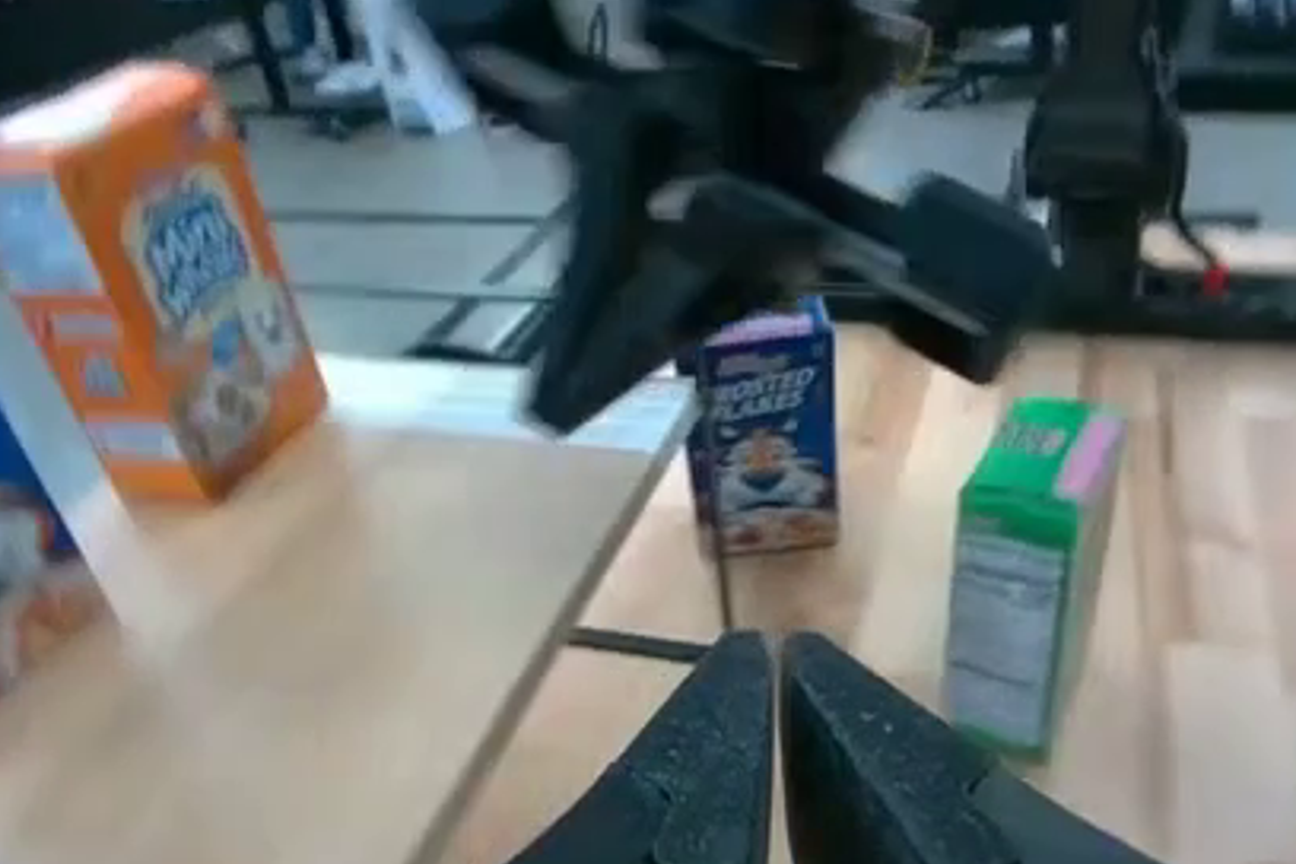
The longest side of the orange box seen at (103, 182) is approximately 13 centimeters.
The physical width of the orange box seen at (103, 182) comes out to 8 centimeters.
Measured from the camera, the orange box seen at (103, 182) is 29 centimeters away.
